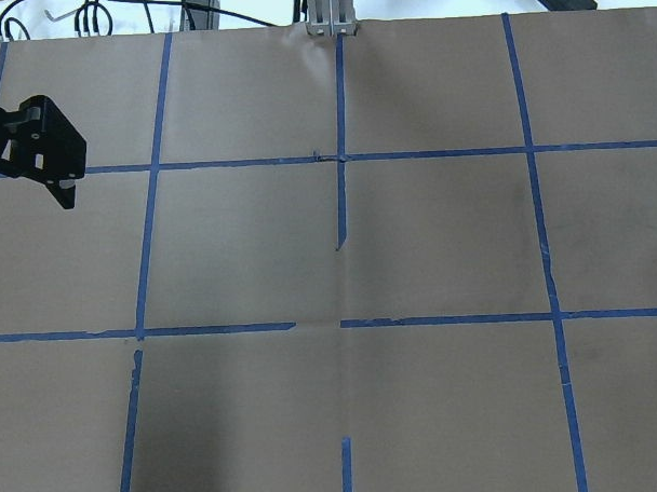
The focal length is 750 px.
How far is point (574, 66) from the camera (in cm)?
102.8
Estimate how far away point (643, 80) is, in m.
1.00
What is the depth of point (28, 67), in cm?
108.5
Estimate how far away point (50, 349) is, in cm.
89.8
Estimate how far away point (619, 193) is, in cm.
94.0
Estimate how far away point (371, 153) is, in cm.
98.5
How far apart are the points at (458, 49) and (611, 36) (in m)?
0.21
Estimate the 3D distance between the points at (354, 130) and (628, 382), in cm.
46.8
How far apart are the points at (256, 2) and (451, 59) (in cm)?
36.9
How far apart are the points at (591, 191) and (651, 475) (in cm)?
36.0
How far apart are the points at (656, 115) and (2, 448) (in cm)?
90.4
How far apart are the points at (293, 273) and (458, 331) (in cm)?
21.0
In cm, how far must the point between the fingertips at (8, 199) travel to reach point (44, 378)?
35.7
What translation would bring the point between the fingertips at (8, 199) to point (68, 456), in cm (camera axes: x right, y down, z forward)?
-4.8, 23.6, 27.1
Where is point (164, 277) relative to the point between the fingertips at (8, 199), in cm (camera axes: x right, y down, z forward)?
3.9, 3.1, 36.0
